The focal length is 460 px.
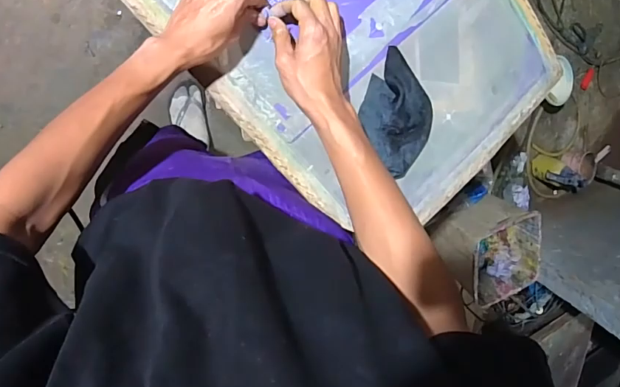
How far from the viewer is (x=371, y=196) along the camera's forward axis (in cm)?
44.5

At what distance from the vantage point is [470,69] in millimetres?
669

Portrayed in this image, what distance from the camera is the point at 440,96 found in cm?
64.6

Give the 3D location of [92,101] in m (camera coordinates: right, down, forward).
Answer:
(-0.195, -0.084, 0.372)

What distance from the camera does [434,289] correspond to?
408 mm

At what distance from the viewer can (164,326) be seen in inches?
9.24

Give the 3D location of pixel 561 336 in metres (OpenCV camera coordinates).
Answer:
(1.228, 0.683, 1.876)

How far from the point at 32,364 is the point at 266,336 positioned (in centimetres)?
12.8

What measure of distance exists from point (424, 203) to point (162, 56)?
409 mm

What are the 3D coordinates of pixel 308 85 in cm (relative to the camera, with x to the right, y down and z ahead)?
(0.0, -11.1, 46.2)

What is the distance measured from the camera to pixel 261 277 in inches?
11.45

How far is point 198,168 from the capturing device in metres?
0.50

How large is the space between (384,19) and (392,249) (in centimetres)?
29.9

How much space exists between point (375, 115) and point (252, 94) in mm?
160

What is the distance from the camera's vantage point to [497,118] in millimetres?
631

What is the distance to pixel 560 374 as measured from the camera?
79.96 inches
